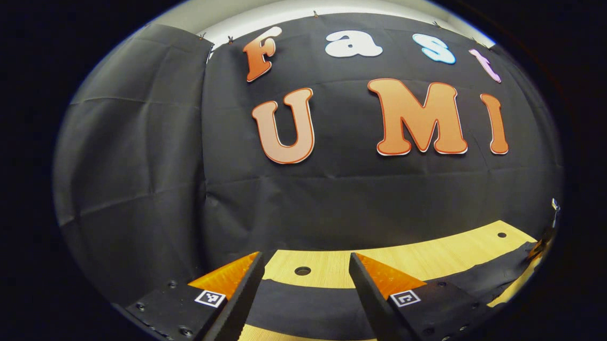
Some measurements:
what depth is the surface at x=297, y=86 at Roughly 517 millimeters
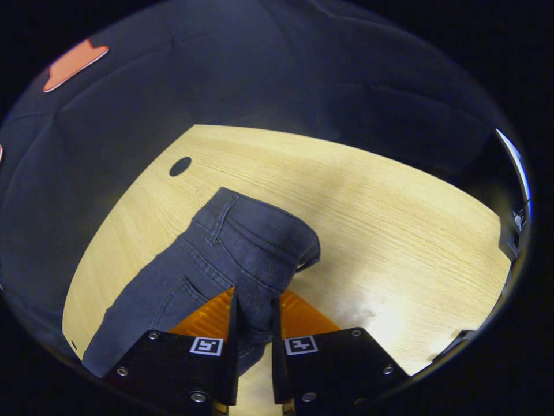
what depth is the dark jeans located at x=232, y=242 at Roughly 176 millimeters
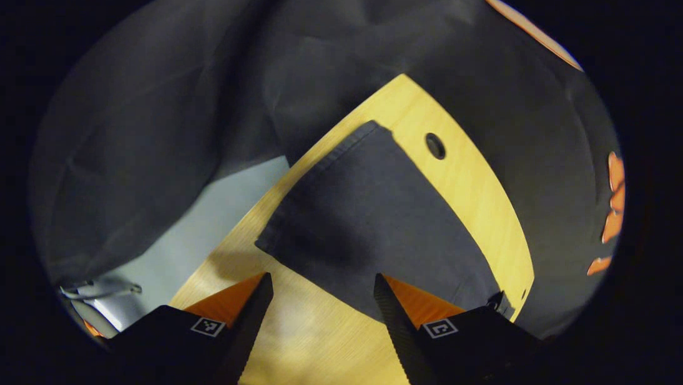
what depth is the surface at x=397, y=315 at Roughly 90 millimeters
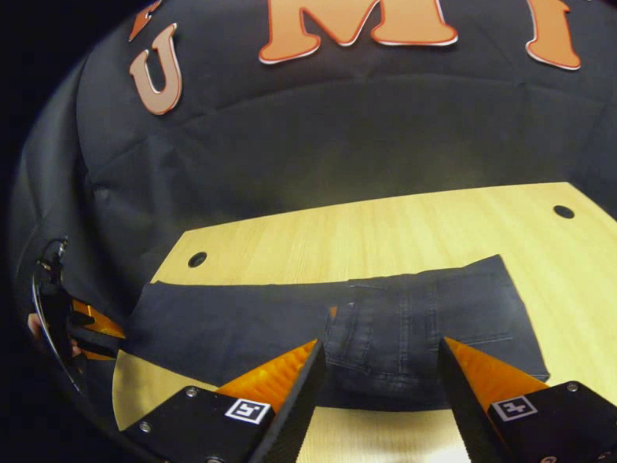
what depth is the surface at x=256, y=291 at Roughly 414 millimeters
